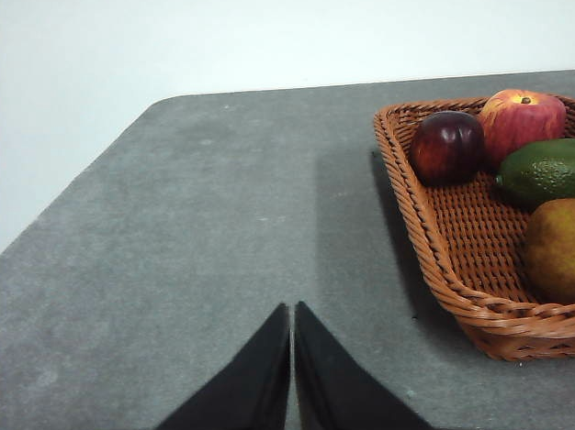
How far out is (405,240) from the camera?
33.0 centimetres

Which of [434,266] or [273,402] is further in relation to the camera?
[434,266]

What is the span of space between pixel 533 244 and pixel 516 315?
0.08 metres

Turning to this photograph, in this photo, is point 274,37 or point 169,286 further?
point 274,37

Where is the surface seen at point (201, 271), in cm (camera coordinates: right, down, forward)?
(-6.6, 4.4, 32.0)

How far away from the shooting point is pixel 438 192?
0.37 metres

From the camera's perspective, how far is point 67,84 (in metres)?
0.71

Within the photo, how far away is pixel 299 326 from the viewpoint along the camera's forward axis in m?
0.10

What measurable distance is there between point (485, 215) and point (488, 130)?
0.260ft

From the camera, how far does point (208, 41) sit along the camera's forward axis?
66.7 cm

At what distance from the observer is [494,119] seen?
1.166 feet

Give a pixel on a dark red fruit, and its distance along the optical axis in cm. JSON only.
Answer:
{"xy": [446, 146], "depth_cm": 34.5}

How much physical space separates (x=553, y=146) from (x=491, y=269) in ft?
0.38

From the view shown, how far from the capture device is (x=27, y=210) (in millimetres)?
841

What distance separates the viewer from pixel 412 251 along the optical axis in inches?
12.52

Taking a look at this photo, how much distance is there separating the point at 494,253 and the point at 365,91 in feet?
1.43

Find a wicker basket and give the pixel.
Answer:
(451, 252)

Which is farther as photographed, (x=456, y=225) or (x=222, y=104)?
(x=222, y=104)

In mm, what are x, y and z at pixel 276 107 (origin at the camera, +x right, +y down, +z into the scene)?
(-17, -164, 636)
